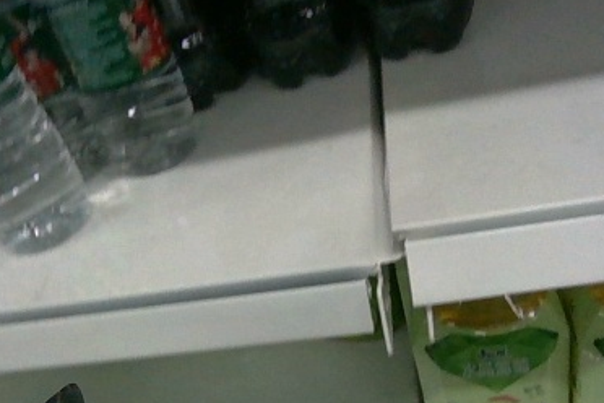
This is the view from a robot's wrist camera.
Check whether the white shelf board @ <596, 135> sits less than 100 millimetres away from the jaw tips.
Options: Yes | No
No
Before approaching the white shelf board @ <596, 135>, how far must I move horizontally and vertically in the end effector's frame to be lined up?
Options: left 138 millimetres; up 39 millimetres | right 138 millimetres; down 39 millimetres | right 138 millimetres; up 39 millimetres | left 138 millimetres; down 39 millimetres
right 138 millimetres; down 39 millimetres
